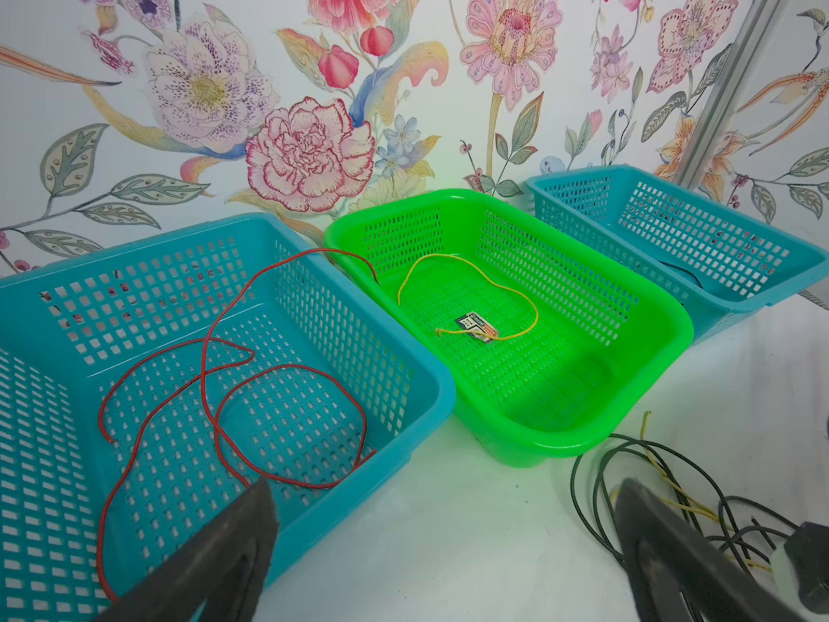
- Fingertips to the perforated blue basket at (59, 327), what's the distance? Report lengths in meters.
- 0.435 meters.
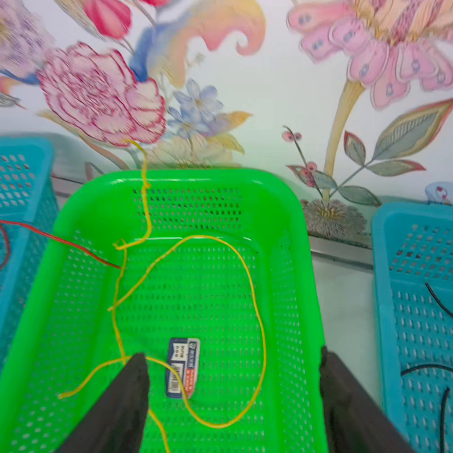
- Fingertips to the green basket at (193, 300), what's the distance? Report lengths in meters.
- 0.282 meters.
